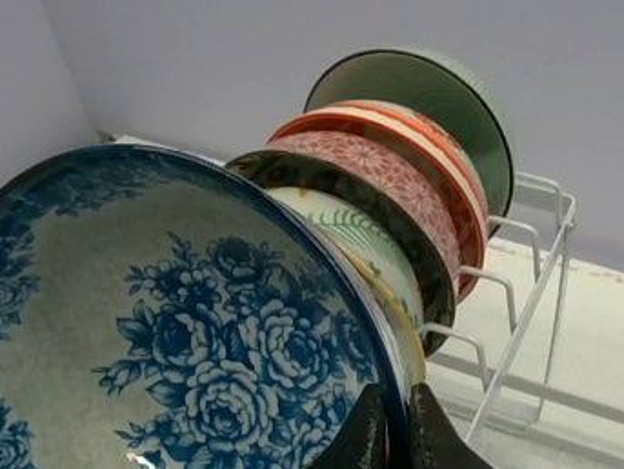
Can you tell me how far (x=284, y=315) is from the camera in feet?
0.591

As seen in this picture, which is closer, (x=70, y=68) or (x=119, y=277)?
(x=119, y=277)

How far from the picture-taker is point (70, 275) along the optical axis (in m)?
0.180

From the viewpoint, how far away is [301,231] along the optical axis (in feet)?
0.462

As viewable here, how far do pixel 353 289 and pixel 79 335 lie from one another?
0.088m

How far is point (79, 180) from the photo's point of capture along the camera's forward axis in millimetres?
160

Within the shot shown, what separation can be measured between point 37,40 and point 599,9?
62.5cm

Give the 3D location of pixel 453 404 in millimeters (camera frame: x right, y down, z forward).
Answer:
(115, 138, 566)

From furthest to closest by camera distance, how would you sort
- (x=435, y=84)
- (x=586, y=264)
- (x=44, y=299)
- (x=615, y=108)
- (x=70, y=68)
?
1. (x=70, y=68)
2. (x=586, y=264)
3. (x=615, y=108)
4. (x=435, y=84)
5. (x=44, y=299)

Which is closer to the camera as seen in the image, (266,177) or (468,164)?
(266,177)

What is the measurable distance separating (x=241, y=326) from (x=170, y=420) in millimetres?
34

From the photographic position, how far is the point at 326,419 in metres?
0.181

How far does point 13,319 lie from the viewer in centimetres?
18.1

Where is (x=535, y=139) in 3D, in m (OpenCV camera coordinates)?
(0.203, -0.087, 0.641)

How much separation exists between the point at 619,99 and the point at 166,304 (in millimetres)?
502

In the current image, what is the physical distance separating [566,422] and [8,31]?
70.7 centimetres

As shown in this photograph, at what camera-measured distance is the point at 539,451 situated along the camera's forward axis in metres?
0.526

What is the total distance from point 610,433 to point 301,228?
48.0 cm

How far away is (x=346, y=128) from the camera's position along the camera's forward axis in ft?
0.986

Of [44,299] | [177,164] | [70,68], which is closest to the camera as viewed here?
[177,164]

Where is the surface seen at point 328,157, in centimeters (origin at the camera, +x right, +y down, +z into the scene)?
(0.7, -2.8, 26.7)

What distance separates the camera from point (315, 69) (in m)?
0.725

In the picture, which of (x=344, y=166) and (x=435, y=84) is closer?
(x=344, y=166)
